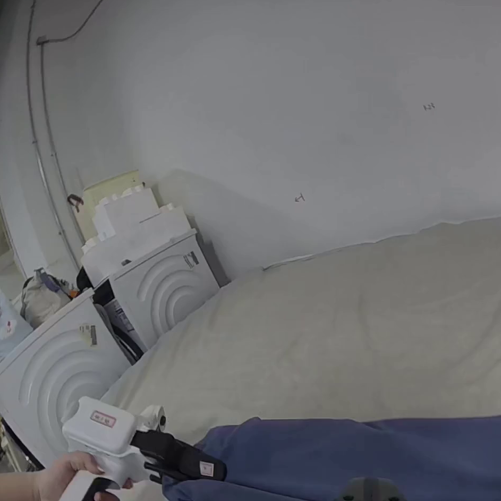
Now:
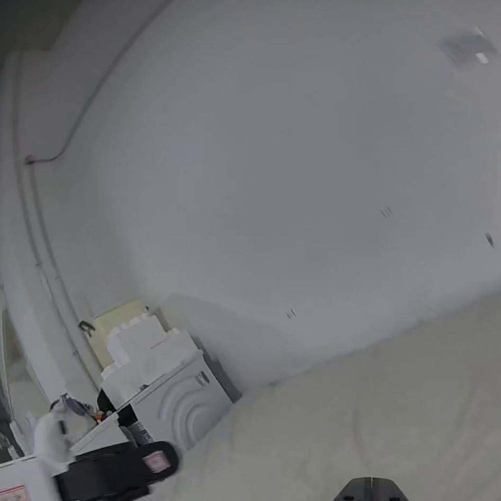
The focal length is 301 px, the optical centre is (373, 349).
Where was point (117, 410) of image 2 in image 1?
[94, 287]
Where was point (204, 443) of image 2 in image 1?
[181, 326]
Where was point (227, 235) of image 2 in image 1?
[244, 108]
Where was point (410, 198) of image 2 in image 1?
[457, 98]
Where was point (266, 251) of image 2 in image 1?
[285, 128]
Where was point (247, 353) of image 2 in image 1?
[244, 237]
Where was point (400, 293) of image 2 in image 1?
[425, 194]
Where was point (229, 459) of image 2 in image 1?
[206, 340]
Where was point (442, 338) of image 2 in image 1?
[470, 241]
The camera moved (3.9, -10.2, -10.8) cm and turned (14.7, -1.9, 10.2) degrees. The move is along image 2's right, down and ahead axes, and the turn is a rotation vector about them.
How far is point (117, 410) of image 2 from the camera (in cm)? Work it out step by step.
Match in image 1: (94, 287)
Lens distortion: too large to triangulate
Estimated depth ≈ 106.8 cm
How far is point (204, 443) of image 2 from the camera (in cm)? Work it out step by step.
Match in image 1: (181, 326)
Lens distortion: too large to triangulate
Estimated depth ≈ 111.6 cm
